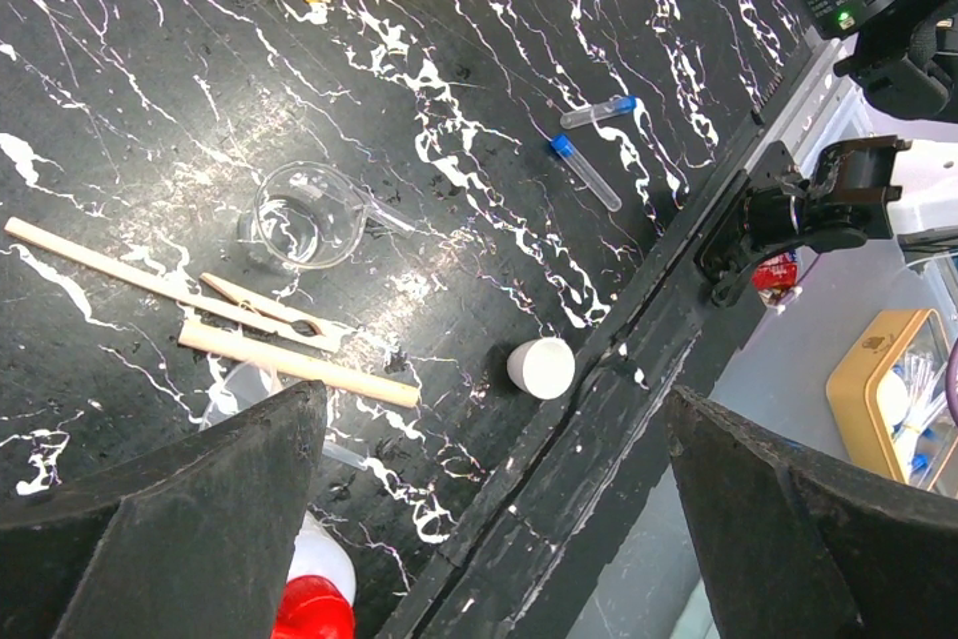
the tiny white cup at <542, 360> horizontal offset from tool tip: Right: 32 millimetres.
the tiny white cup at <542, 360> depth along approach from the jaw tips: 167 millimetres.
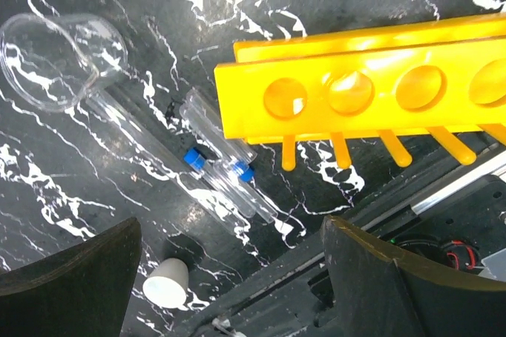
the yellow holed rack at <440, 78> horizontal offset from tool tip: Right: 105 millimetres.
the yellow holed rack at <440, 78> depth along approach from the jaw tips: 50 millimetres.
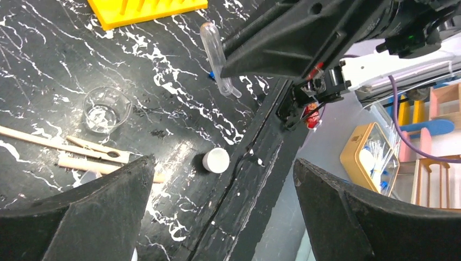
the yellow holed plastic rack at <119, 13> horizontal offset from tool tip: Left: 183 millimetres.
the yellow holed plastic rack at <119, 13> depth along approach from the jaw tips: 334 millimetres.
